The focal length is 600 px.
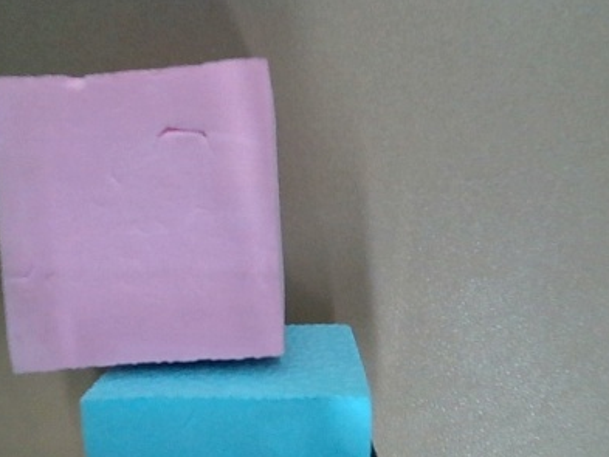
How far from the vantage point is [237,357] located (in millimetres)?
126

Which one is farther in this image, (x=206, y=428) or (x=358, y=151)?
(x=358, y=151)

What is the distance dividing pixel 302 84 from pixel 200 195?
70 mm

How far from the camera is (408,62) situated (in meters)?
0.179

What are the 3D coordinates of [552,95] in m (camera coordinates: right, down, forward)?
(0.072, -0.039, 0.179)

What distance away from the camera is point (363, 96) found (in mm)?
180

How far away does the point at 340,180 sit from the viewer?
0.182m

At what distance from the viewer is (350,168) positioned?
0.596 ft

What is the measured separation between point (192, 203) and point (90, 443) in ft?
0.170

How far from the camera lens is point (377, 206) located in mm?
182

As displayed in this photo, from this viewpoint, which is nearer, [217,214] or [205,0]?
[217,214]

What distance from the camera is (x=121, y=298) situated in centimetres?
12.4

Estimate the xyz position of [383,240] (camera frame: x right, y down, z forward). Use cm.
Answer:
(2.4, 0.4, 18.3)

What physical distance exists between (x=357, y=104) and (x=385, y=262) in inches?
1.90

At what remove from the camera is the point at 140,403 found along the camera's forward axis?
113mm

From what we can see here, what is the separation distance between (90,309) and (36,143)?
36 millimetres

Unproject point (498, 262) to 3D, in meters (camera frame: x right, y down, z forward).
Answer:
(0.058, 0.010, 0.183)

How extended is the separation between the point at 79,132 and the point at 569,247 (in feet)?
0.464

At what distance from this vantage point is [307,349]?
149 mm

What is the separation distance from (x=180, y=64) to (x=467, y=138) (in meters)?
0.088

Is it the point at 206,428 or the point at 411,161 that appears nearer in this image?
the point at 206,428
